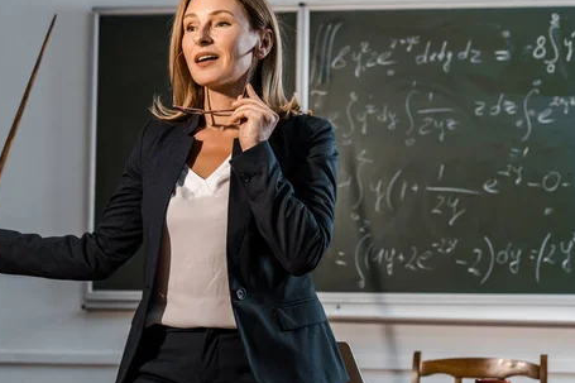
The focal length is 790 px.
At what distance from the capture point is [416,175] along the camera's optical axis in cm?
282

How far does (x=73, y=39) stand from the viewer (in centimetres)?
296

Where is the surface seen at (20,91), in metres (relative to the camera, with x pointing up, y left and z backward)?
(0.37, 1.00, -2.96)

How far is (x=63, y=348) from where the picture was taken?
2.90 metres

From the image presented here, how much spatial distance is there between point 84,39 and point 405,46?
3.90 ft

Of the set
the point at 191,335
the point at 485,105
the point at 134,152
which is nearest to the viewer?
the point at 191,335

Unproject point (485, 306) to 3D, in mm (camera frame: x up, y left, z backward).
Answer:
(-402, -694, -2775)

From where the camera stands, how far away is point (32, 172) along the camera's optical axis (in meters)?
2.93

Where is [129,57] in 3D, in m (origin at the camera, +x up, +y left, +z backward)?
(0.49, 0.58, -2.92)

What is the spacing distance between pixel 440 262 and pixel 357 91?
0.68m

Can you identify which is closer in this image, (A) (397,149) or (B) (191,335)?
(B) (191,335)

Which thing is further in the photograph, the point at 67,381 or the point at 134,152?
the point at 67,381

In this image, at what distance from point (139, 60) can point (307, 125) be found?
169 cm

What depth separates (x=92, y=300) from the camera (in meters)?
2.87

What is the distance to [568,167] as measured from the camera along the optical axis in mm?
2781

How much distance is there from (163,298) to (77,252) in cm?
22

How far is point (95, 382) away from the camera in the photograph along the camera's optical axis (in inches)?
114

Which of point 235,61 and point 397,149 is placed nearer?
point 235,61

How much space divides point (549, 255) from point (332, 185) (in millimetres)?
1671

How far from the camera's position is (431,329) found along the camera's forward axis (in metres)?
2.79

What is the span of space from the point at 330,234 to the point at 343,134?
1576 mm

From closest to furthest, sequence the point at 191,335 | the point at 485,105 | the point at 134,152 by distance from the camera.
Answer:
the point at 191,335
the point at 134,152
the point at 485,105

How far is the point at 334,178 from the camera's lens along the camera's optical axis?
1.36 meters
